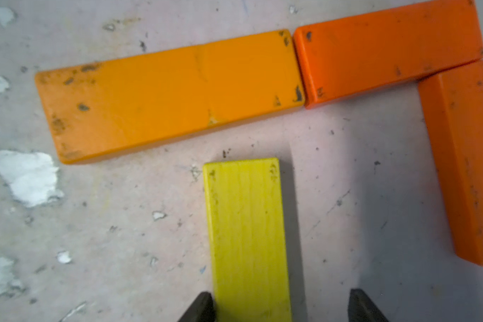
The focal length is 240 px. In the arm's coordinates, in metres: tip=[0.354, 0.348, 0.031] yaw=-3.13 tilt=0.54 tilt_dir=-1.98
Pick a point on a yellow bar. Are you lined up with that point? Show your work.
Yellow bar: pixel (248, 238)
Going straight down, the gripper lands at: (276, 300)
Offset right in the image ≈ -0.013 m
Offset up in the image ≈ 0.025 m
Image right, in the arm's axes = (cos(yaw), sin(yaw)) = (cos(-3.13), sin(-3.13)) = (-1.000, -0.012)
Image up, in the arm's axes = (-sin(yaw), cos(yaw)) = (0.012, -1.000)
Move = offset right * image right + offset up * image up = -0.013 * (-1.000, -0.012) + 0.025 * (0.012, -1.000) = (0.013, -0.025) m
New position = tip + move = (0.354, 0.348) + (0.013, -0.025) = (0.367, 0.323) m
Distance to move = sqrt(0.013^2 + (-0.025)^2) = 0.028 m
Lined up (within 0.02 m)? 0.028 >= 0.02, so no
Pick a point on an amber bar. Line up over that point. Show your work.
Amber bar: pixel (167, 98)
Going straight down, the gripper lands at: (276, 300)
Offset right in the image ≈ -0.041 m
Offset up in the image ≈ 0.072 m
Image right, in the arm's axes = (cos(yaw), sin(yaw)) = (cos(-3.13), sin(-3.13)) = (-1.000, -0.012)
Image up, in the arm's axes = (-sin(yaw), cos(yaw)) = (0.012, -1.000)
Move = offset right * image right + offset up * image up = -0.041 * (-1.000, -0.012) + 0.072 * (0.012, -1.000) = (0.042, -0.072) m
New position = tip + move = (0.354, 0.348) + (0.042, -0.072) = (0.396, 0.276) m
Distance to move = sqrt(0.042^2 + (-0.072)^2) = 0.083 m
Lined up before moving (within 0.02 m)? 0.083 >= 0.02, so no
